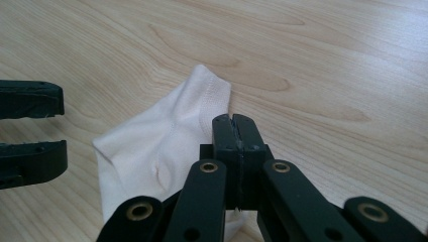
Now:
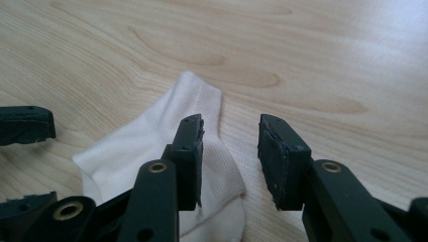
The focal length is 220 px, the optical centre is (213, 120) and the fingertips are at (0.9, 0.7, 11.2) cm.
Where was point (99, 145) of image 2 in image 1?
[117, 131]
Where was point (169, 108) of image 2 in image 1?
[182, 96]
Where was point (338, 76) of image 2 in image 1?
[344, 86]
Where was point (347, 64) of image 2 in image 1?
[354, 75]
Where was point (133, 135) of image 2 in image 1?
[148, 121]
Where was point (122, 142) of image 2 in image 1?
[138, 128]
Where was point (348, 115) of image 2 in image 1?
[351, 122]
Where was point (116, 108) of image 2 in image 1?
[133, 99]
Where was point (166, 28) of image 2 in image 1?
[184, 29]
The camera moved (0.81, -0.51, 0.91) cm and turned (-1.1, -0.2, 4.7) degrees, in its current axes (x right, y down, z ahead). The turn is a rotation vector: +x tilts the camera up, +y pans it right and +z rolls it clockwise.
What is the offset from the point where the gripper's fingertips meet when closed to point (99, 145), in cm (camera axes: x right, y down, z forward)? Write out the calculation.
In image 1: (117, 131)
Lens distortion: small
With the camera's turn undone = (117, 131) rotated by (1.1, 0.2, -4.7) degrees = (119, 135)
Disparity in x = 119 - 99 = 20 px
Pixels from centre = 119 - 213 = -94 px
Depth = (focal length · move right - pixels from centre · move ahead) / disparity = (220 · 0.81 - (-94) · 0.91) / 20 = (178.2 - (-85.54)) / 20 = 263.74 / 20 = 13.2 cm
Right of the camera = (x - centre x) · depth / focal length = (99 - 213) · 13.2 / 220 = -6.8 cm
Down from the camera = (y - centre y) · depth / focal length = (145 - 120) · 13.2 / 220 = 1.5 cm
From the fingertips = (right, down, depth) - fingertips = (-6.8, 1.5, 13.2) - (0.9, 0.7, 11.2) = (-7.7, 0.8, 2.0) cm
Would closing now pinch that exact spot? no
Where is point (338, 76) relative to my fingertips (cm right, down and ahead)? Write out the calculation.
In image 1: (344, 86)
Lens distortion: small
With the camera's turn undone = (344, 86) rotated by (1.1, 0.2, -4.7) degrees = (342, 71)
Disparity in y = 71 - 76 = -5 px, too small to triangulate
Depth by eye ≈ 13.6 cm
Right of the camera = (x - centre x) · depth / focal length = (338 - 213) · 13.6 / 220 = 7.7 cm
Down from the camera = (y - centre y) · depth / focal length = (76 - 120) · 13.6 / 220 = -2.7 cm
From the fingertips = (right, down, depth) - fingertips = (7.7, -2.7, 13.6) - (0.9, 0.7, 11.2) = (6.8, -3.4, 2.4) cm
Would closing now pinch that exact spot? no
